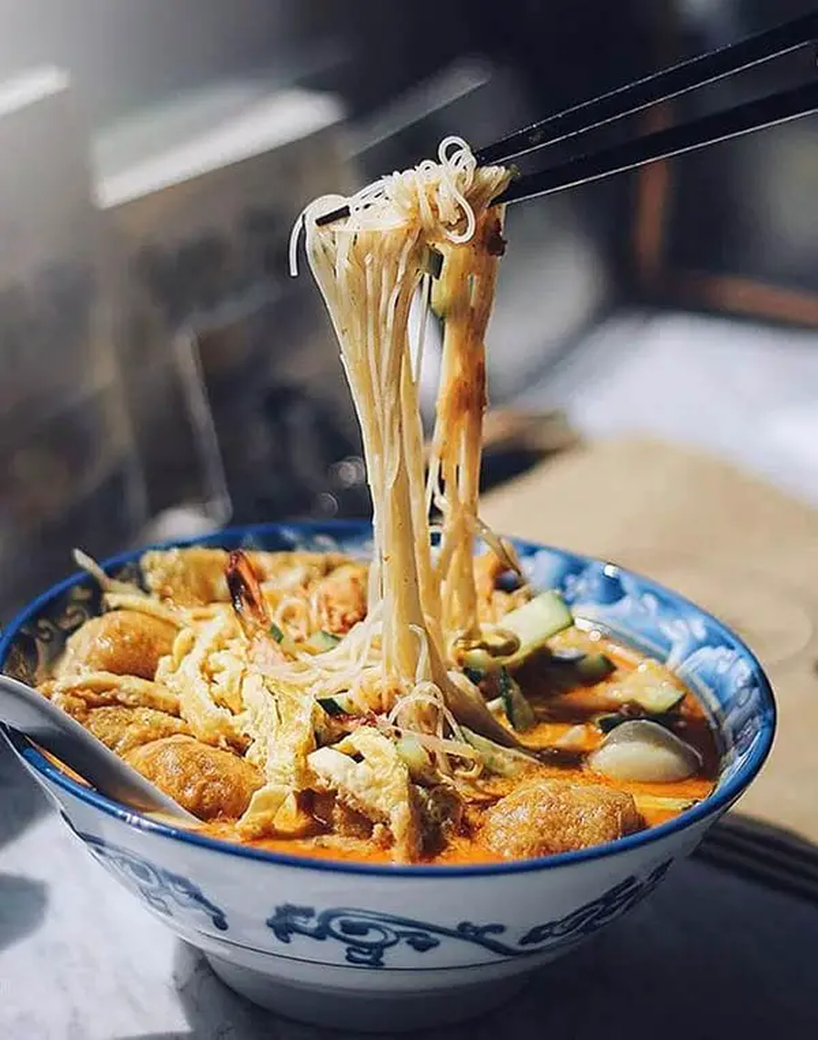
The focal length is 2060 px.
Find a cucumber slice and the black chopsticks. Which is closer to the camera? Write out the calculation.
Cucumber slice: at (525, 631), depth ≈ 60.0 cm
Black chopsticks: at (655, 89), depth ≈ 50.4 cm
Depths: 50.4 < 60.0
Closer: black chopsticks
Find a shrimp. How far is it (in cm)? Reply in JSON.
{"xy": [252, 611], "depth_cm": 59.3}
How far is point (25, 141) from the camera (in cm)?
72.9
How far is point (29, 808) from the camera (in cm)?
63.1
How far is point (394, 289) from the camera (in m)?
0.541
